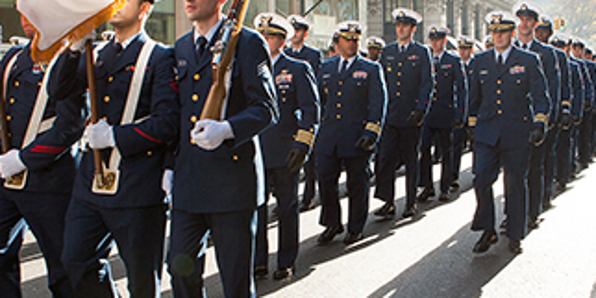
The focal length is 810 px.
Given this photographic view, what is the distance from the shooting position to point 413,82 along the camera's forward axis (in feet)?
33.7

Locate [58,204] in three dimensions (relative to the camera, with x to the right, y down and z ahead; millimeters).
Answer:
(-1326, 307, 4611)

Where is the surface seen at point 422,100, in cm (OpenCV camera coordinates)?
(152, -59, 983)

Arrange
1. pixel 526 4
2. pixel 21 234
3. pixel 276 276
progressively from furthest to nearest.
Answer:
pixel 526 4 > pixel 276 276 > pixel 21 234

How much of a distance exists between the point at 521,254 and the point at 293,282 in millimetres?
2216

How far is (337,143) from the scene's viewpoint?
8.15 metres

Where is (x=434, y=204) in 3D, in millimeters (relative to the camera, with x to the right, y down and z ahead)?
(1759, 717, 10429)

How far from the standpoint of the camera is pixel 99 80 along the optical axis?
4.24 m

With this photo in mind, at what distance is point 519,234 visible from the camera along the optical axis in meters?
7.34

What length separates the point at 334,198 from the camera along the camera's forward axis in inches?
315

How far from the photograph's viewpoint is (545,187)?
1010 centimetres

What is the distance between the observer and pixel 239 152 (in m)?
4.12

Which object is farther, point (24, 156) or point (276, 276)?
point (276, 276)

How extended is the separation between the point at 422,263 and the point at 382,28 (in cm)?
5600

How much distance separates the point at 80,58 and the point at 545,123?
4722 mm

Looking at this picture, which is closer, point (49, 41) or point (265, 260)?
point (49, 41)

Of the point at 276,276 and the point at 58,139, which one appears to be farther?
the point at 276,276

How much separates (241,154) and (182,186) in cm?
33

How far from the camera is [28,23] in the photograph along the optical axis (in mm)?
4321

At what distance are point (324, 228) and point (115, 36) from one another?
4.57 metres

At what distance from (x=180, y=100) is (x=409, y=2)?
59728mm

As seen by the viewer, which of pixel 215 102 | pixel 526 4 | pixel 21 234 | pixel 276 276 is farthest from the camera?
pixel 526 4

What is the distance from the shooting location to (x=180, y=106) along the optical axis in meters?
4.20
